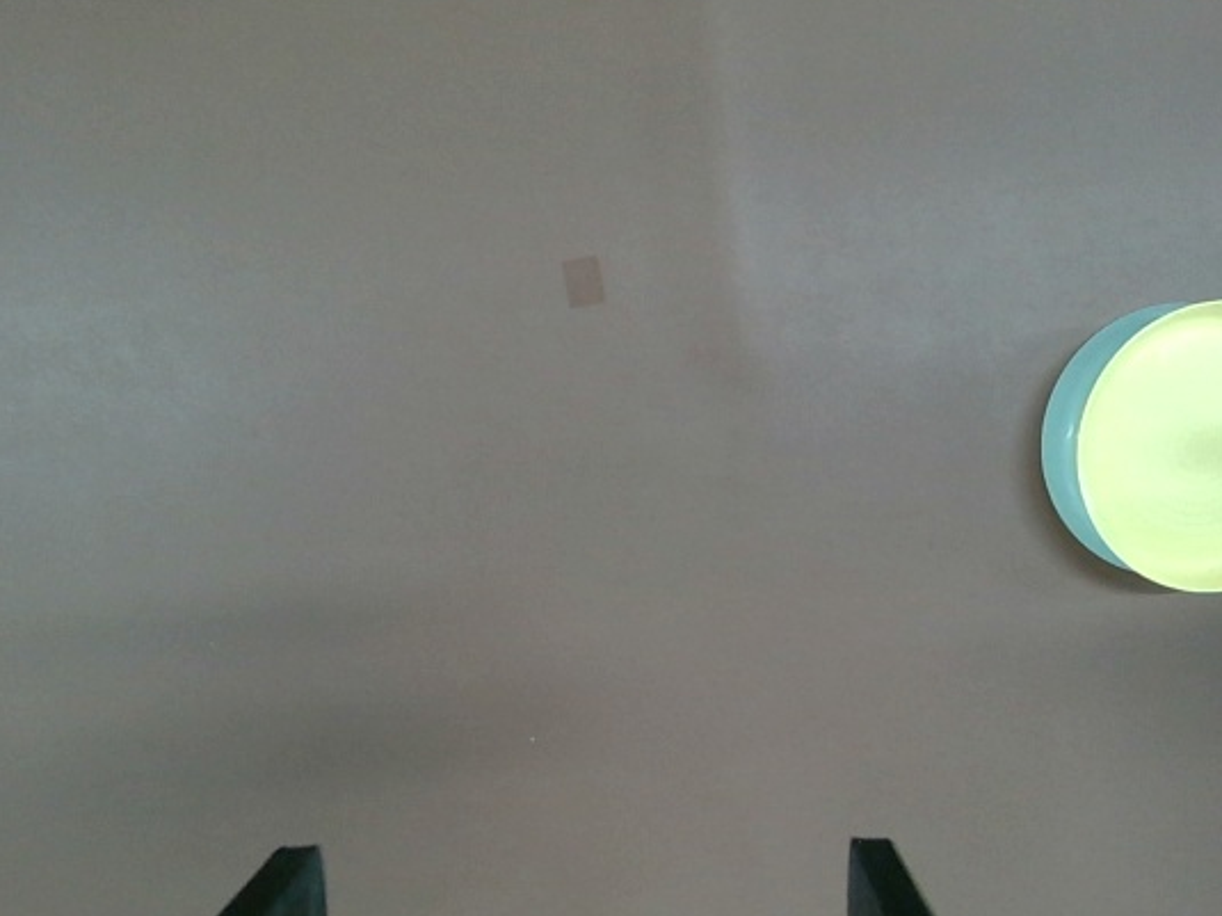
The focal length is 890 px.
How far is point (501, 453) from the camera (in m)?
0.579
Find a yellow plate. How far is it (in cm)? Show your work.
Position in the image: (1220, 421)
Endpoints: (1219, 302), (1219, 590)
Size in the image = 590 − 302 = 288 px
Actual size ≈ 18.4 cm
Distance = focal length × actual size / size in the image = 890 × 18.4 / 288 = 56.9 cm
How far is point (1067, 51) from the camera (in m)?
0.554
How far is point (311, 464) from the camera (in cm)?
57.7
